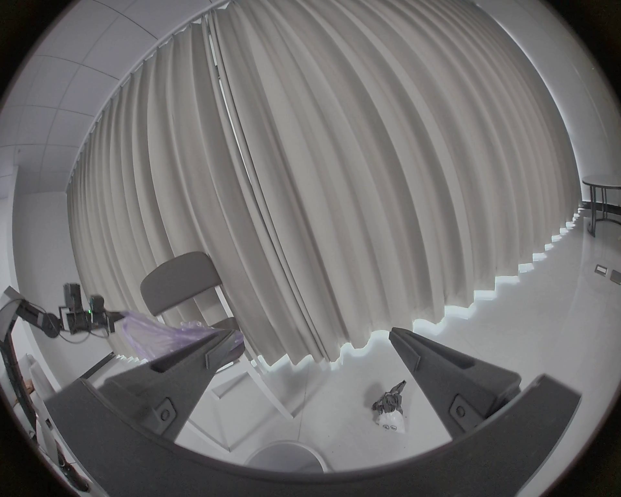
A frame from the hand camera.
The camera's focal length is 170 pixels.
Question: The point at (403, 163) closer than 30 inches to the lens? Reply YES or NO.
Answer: YES

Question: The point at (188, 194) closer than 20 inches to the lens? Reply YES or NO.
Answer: NO

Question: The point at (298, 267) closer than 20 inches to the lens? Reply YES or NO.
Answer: NO

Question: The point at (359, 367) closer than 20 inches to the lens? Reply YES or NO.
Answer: NO

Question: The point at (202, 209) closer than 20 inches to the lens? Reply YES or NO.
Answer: NO

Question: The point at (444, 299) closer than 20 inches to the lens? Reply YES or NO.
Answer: NO

